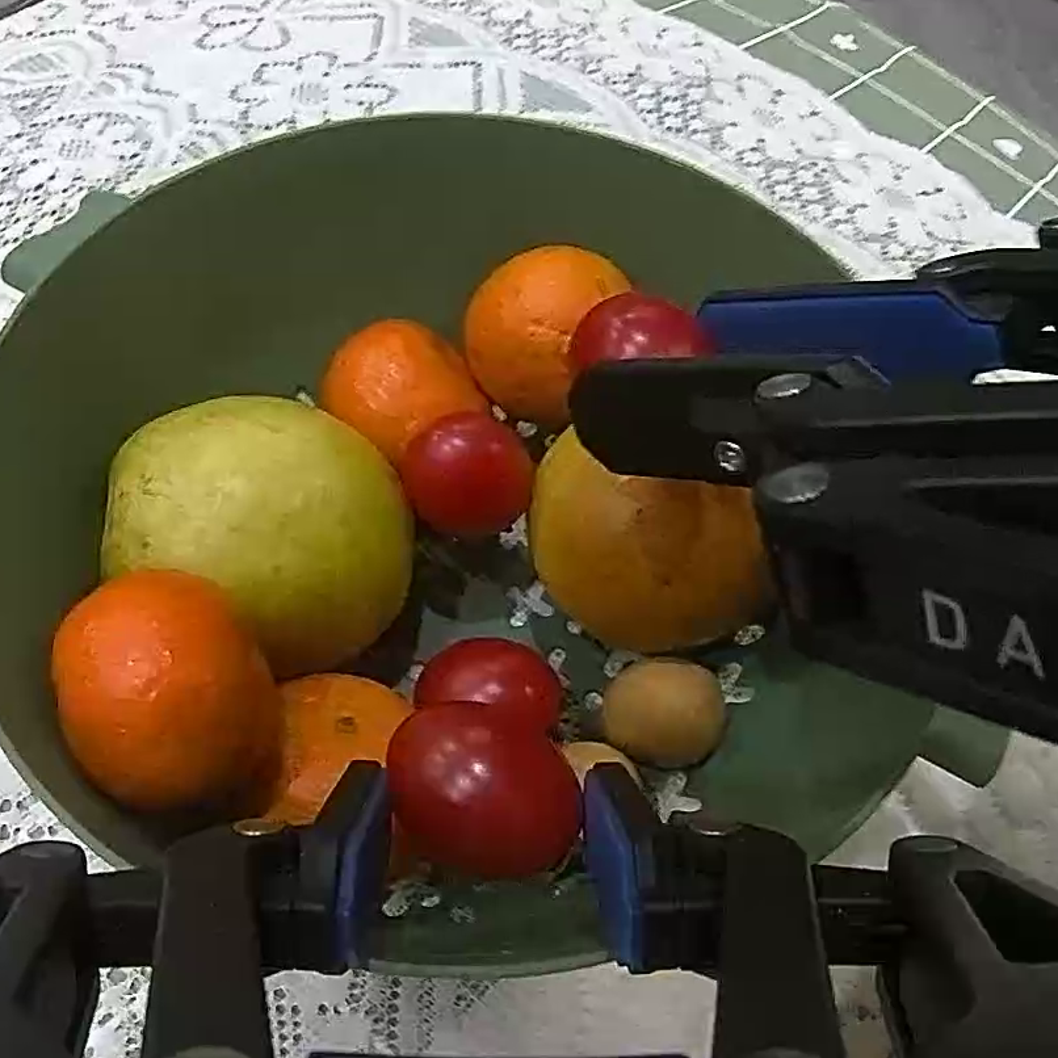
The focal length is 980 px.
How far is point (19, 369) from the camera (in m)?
0.181
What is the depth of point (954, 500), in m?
0.083
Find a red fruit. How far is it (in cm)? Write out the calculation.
Position in the image: (481, 789)
Edge pixels: (483, 704), (483, 876)
Span in pixels = 876 − 704 = 172 px
Real span ≈ 2.7 cm
Distance = focal length × real span / span in pixels = 980 × 2.7 / 172 = 15.4 cm
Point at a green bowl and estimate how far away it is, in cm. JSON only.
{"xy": [226, 280], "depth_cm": 22.3}
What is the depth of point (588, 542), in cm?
20.6
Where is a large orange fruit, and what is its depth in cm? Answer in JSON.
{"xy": [167, 706], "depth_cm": 15.3}
